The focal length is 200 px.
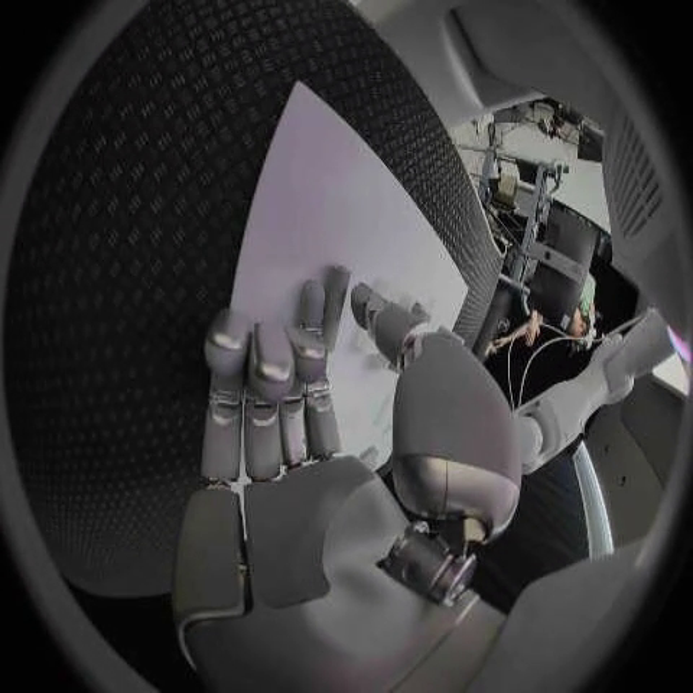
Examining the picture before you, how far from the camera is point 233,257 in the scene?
9.0 centimetres

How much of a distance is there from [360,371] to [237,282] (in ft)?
0.452

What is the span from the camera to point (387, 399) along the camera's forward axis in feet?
0.893

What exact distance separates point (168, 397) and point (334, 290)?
0.408 feet

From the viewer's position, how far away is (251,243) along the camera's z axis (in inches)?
3.55

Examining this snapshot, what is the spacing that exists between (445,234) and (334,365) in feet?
0.614

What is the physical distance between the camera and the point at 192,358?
0.096 meters

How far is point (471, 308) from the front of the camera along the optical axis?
1.307 feet

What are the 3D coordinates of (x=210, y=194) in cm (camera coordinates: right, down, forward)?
(-6.3, -5.9, 7.0)

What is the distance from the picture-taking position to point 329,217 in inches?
4.37

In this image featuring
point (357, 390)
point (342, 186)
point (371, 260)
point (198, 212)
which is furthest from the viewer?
point (357, 390)

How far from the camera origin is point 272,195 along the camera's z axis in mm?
86

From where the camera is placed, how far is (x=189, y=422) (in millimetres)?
108

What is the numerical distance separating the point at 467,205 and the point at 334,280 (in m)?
0.242

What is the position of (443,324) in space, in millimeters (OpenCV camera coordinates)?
(171, -30, 299)

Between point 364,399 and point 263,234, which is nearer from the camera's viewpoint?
point 263,234

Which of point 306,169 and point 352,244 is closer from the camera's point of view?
point 306,169

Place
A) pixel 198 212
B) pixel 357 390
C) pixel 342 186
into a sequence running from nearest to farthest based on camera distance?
pixel 198 212 < pixel 342 186 < pixel 357 390

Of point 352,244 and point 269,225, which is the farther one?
point 352,244

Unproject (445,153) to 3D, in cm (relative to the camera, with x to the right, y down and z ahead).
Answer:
(11.0, -16.4, 15.1)

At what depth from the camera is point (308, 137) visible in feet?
0.269

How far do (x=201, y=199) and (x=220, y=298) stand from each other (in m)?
0.043

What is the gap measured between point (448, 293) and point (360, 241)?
0.645 ft
